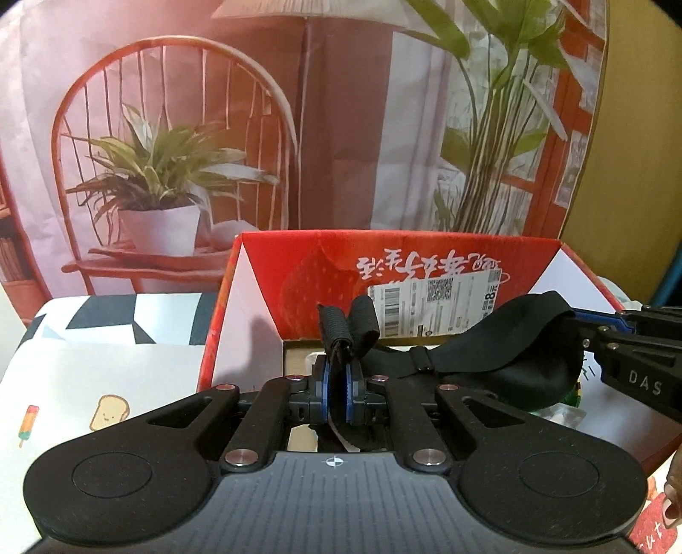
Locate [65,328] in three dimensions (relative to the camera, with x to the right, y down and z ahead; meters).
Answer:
(-0.336, 0.053, 0.286)

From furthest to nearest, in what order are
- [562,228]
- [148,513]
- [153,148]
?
1. [562,228]
2. [153,148]
3. [148,513]

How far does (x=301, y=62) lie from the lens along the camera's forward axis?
0.306 metres

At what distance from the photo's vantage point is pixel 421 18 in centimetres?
27.5

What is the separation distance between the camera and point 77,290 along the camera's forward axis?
1.517 ft

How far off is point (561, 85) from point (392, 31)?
0.914ft

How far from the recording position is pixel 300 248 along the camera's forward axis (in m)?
0.227

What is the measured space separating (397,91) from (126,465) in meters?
0.422

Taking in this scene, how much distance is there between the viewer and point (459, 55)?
0.307m

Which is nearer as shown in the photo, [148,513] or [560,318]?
[148,513]

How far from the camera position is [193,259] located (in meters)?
0.457

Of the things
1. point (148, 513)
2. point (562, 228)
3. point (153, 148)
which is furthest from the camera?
point (562, 228)

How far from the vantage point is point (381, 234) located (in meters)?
0.229

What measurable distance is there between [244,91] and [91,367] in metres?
0.356

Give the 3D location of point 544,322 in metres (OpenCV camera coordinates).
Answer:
(0.109, 0.019, 0.141)

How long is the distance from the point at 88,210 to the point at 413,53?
51.3 cm

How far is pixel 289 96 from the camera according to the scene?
332mm

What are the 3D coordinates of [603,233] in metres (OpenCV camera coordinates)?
(0.542, -0.106, 0.467)

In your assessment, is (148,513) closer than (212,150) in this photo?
Yes

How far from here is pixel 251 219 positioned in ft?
1.417

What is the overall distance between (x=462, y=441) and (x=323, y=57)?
15.40 inches

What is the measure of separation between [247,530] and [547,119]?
552mm

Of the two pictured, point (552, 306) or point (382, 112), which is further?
point (382, 112)
